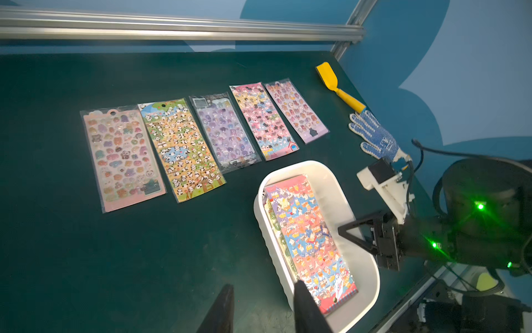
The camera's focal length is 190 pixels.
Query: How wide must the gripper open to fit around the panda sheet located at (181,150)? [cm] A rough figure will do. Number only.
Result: 9
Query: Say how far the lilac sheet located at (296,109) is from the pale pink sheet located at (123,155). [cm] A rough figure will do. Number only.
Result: 42
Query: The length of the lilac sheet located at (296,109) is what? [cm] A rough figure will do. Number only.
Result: 20
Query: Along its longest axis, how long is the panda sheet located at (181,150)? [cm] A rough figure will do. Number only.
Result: 21
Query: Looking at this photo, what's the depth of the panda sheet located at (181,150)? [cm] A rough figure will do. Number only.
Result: 38
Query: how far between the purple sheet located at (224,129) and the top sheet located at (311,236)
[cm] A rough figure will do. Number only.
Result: 28
